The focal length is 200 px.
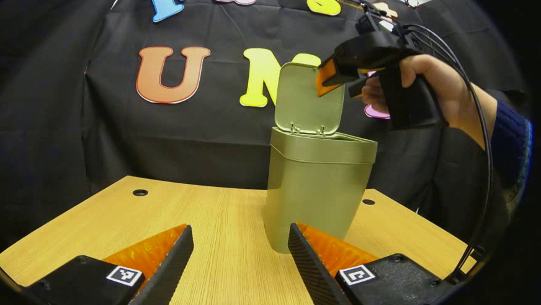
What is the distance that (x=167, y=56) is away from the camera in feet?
1.986

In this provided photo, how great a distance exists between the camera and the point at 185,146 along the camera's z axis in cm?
66.8

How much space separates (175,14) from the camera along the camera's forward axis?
0.575m

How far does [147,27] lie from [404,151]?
1.324m

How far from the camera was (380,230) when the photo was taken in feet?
1.477

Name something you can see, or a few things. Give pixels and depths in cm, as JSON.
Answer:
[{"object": "wooden table", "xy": [97, 223], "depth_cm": 29.6}]

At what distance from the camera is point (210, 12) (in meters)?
0.615

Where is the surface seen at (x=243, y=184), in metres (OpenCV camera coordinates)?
(-0.100, 0.136, 0.736)

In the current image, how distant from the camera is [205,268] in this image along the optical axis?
28.2cm

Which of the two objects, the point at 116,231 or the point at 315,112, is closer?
the point at 116,231

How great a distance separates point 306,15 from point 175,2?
0.606m

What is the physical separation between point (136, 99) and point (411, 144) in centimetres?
123.5

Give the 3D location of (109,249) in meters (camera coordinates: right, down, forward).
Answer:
(-0.296, 0.218, 0.240)

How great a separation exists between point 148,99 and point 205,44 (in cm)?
32.9

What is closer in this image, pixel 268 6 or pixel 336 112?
pixel 336 112

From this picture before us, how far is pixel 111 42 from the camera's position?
1.660 ft

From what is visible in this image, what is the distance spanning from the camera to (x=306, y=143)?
0.302 metres

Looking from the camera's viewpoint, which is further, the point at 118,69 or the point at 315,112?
the point at 118,69
